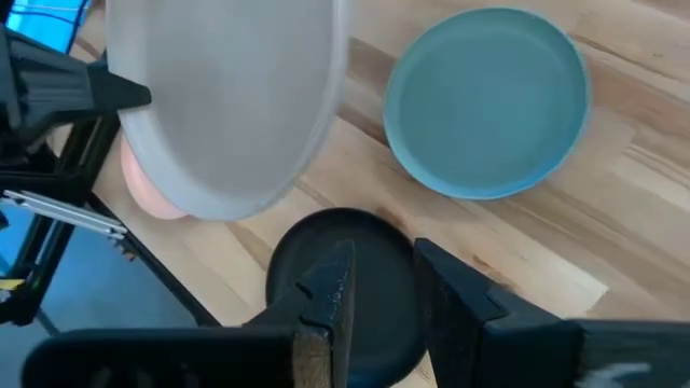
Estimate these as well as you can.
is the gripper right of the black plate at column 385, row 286 No
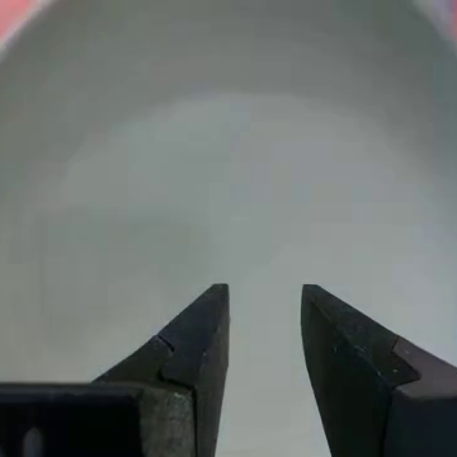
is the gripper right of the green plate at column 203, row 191 Yes
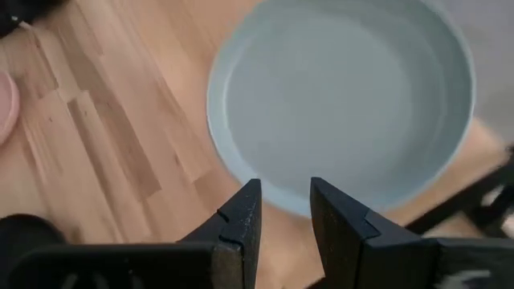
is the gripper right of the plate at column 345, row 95 No
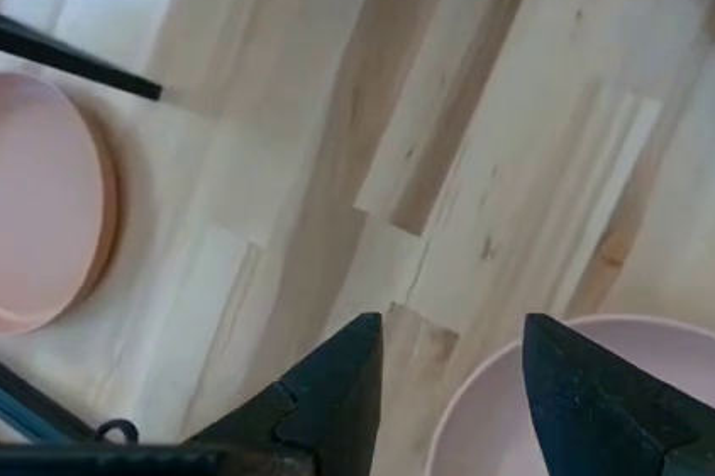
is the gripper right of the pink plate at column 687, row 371 No
